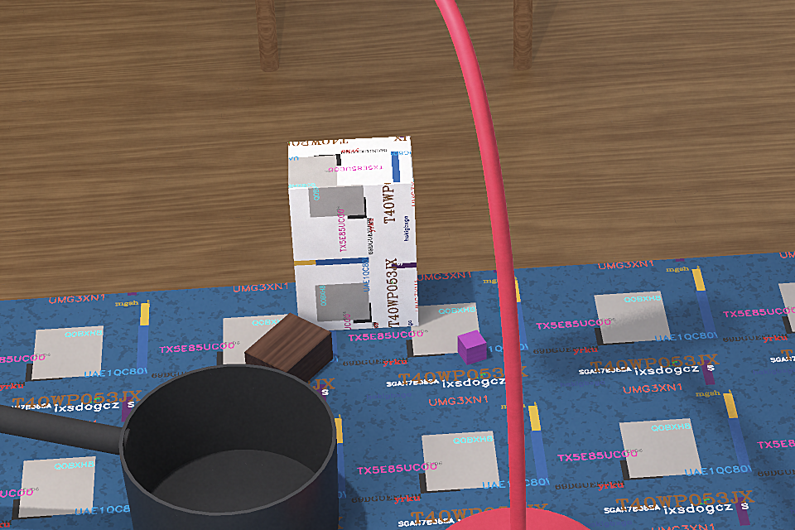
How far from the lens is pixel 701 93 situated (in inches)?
131.43

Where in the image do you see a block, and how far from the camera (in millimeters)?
[293, 348], 1946 millimeters

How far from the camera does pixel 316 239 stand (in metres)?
1.944

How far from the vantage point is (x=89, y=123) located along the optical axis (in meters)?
3.325

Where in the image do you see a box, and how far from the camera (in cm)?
(354,232), 194.1 cm

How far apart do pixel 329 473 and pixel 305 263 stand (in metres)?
0.261

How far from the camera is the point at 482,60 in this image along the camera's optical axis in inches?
134.63

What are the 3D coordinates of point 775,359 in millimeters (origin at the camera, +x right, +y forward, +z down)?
(327, 1964, 82)

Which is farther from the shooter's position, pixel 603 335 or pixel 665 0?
pixel 665 0

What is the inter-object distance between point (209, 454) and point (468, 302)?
0.954 feet

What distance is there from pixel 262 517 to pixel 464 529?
17.4cm

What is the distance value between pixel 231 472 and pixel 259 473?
0.023 m

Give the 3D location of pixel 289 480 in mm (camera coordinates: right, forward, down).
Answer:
(-89, 1863, 177)

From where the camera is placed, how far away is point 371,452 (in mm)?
1891

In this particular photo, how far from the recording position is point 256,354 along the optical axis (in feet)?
6.371

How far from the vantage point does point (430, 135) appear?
327.8cm

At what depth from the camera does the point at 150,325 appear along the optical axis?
6.643 ft

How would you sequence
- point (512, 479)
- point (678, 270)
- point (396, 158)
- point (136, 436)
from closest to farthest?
point (512, 479)
point (136, 436)
point (396, 158)
point (678, 270)

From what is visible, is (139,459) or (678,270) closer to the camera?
(139,459)
